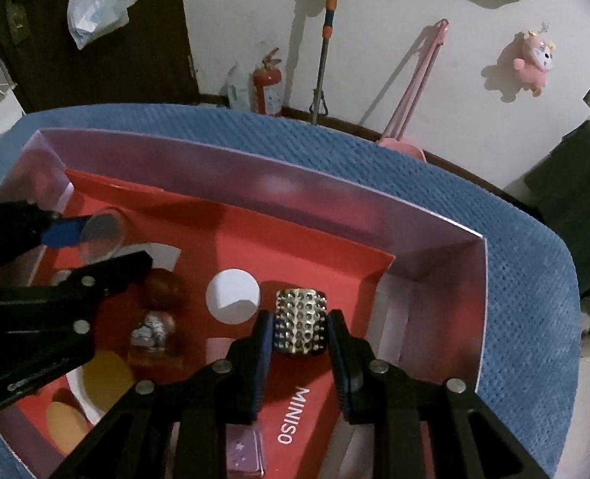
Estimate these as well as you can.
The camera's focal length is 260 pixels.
studded cylinder visible? True or false?
=> True
